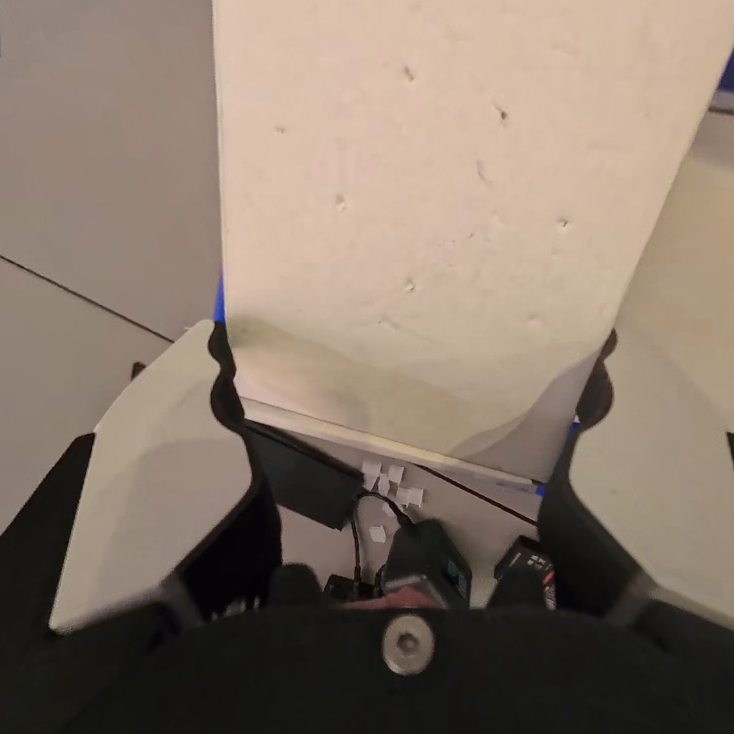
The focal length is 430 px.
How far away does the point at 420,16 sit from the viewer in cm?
7.9

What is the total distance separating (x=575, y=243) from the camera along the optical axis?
0.303 ft

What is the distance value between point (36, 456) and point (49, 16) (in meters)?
0.400

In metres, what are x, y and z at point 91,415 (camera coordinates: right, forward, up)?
(-0.251, 0.435, -0.042)

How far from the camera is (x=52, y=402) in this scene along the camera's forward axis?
440 mm

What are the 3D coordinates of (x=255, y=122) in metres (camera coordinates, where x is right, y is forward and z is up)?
(-0.024, 0.098, 0.056)

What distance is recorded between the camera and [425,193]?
0.314 feet

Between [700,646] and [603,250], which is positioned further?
[603,250]

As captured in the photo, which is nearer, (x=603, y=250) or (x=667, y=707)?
(x=667, y=707)

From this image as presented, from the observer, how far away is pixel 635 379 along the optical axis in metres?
0.089

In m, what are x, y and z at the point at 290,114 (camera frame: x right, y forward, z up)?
(-0.016, 0.095, 0.056)

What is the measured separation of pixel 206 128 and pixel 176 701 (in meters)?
0.295

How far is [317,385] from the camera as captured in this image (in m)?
0.133

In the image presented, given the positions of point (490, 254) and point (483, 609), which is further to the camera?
point (490, 254)

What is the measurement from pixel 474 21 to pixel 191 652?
0.356 feet

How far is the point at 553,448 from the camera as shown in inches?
4.83

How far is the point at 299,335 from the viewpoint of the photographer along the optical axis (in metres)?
0.125

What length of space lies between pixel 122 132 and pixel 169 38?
0.220 feet

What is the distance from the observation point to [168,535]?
0.069m

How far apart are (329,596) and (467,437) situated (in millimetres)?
380
